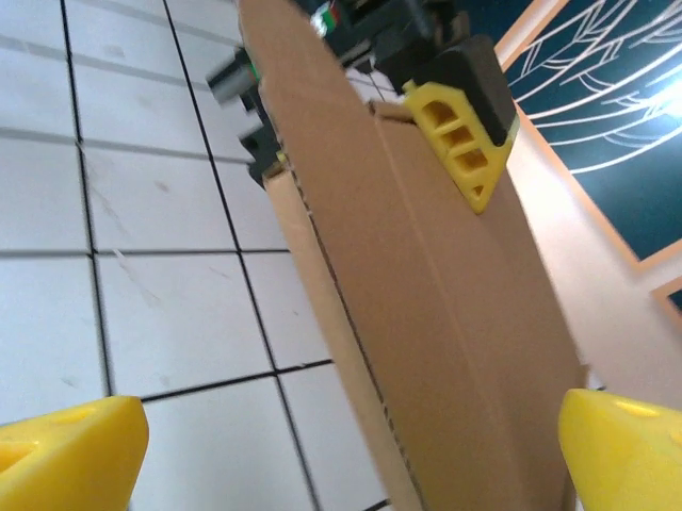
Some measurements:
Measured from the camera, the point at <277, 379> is 11.2 in away.
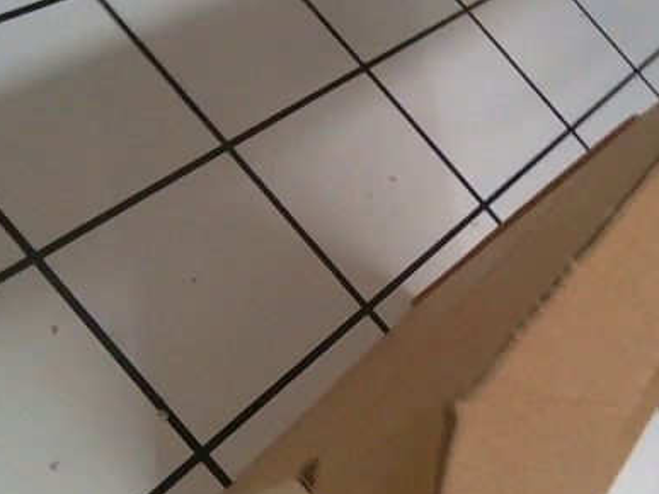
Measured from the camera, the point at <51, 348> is 10.1 in away.
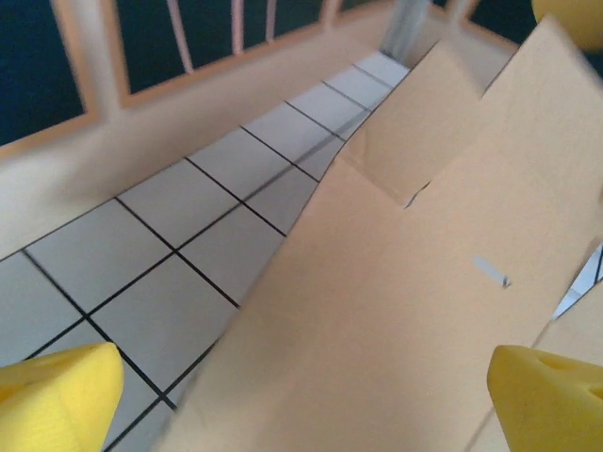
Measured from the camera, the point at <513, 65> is 6.6 in away.
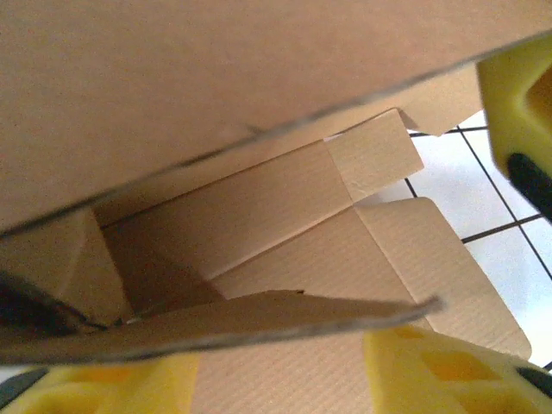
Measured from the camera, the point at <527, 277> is 10.7 in away.
